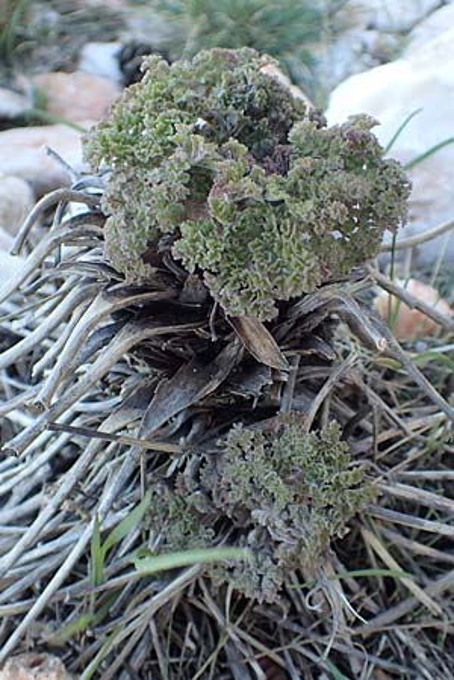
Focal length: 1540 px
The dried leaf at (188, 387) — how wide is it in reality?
1.2cm.
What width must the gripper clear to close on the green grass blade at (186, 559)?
0.5cm.
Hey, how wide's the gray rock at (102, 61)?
2.9cm.
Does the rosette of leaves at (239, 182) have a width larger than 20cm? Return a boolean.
False
